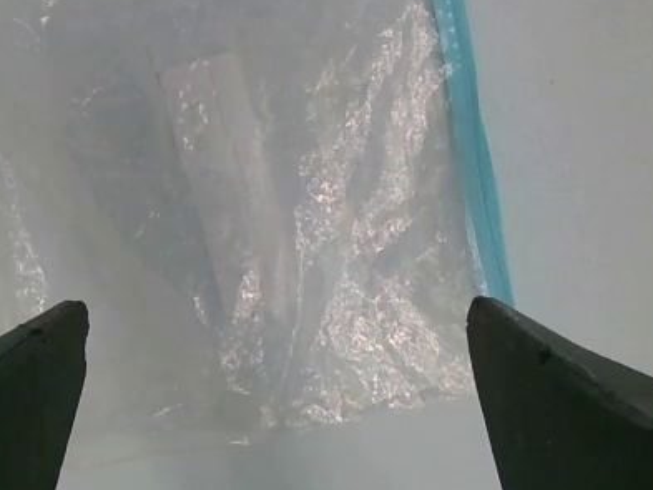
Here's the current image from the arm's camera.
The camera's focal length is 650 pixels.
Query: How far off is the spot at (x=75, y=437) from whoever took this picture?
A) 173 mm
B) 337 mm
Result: B) 337 mm
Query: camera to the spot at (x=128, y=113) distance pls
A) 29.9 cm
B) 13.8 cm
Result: A) 29.9 cm
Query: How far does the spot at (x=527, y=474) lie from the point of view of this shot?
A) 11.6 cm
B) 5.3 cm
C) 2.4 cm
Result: A) 11.6 cm
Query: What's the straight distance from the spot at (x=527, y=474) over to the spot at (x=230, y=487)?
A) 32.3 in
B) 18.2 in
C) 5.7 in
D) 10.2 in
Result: D) 10.2 in
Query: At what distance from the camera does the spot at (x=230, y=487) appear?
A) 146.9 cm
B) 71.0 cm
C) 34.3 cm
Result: C) 34.3 cm
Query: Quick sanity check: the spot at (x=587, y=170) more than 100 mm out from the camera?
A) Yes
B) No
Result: A) Yes
